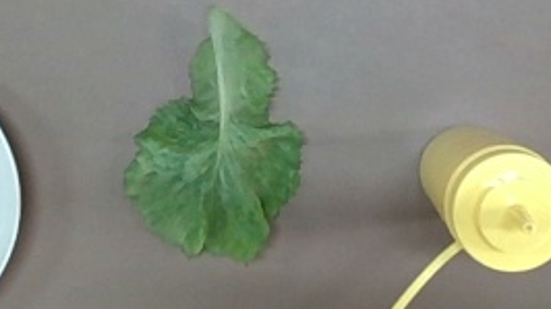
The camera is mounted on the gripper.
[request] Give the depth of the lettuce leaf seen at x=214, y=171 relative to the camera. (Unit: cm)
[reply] about 55.5 centimetres
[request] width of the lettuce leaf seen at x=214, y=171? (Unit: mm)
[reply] about 110 millimetres
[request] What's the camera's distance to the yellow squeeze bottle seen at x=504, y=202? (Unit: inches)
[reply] about 15.6 inches
